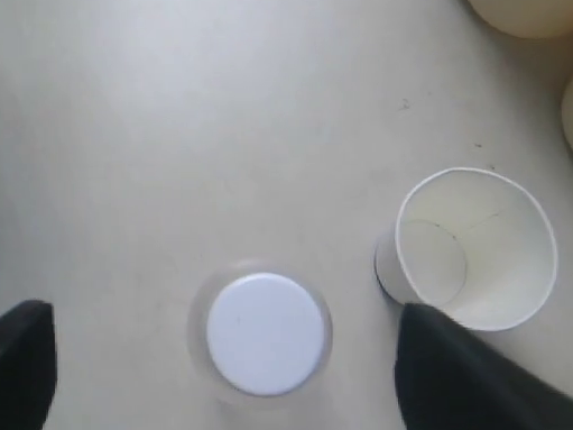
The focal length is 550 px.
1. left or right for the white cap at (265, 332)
right
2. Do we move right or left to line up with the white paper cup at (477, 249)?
right
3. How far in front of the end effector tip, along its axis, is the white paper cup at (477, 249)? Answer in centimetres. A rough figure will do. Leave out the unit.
19
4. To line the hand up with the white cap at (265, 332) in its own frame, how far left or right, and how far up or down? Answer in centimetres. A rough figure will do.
right: 1, then down: 3
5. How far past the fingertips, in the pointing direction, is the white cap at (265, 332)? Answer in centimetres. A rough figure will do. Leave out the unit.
5
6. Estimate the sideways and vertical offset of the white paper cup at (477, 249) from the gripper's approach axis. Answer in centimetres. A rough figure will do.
right: 14, then down: 7
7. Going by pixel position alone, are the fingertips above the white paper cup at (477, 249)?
no
